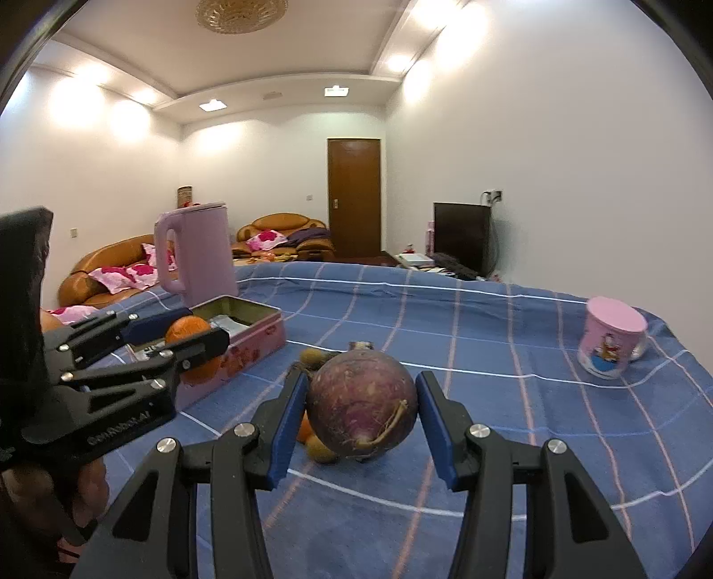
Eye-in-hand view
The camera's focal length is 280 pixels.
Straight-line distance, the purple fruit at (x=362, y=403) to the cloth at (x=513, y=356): 30.9 cm.
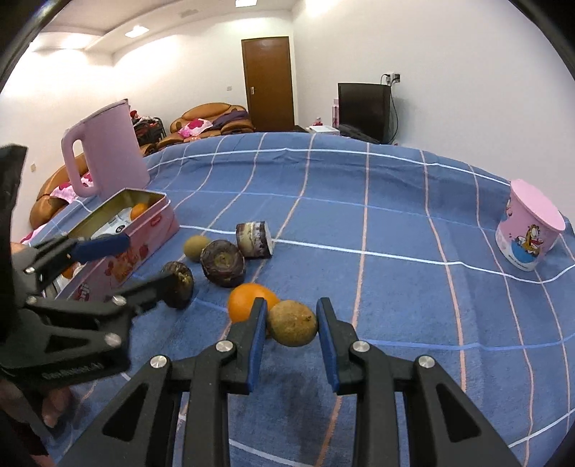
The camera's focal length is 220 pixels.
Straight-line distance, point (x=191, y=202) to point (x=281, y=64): 442.2 cm.
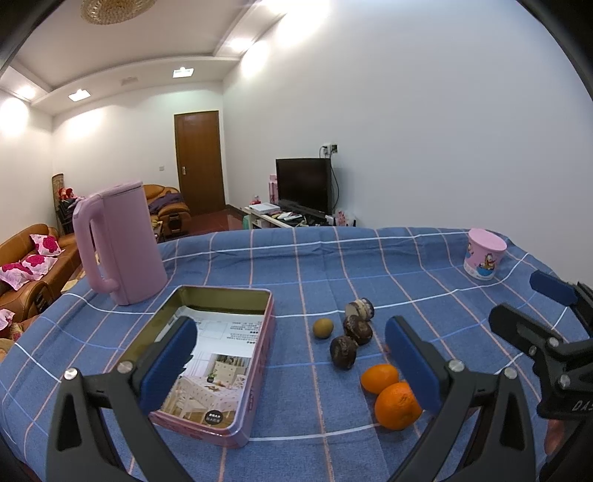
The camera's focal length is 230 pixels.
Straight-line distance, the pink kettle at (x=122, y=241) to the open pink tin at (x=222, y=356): 26.3 cm.
